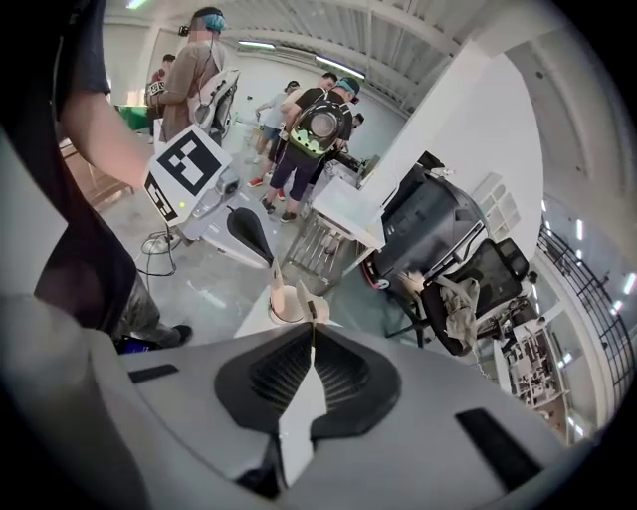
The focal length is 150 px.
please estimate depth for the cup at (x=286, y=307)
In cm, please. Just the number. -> 27.6
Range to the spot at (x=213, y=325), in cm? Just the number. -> 84.7
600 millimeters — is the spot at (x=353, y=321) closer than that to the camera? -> No.
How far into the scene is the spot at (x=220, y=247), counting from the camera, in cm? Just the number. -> 17.1
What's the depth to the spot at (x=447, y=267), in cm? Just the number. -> 86.7
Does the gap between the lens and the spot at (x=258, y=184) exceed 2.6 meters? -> No.
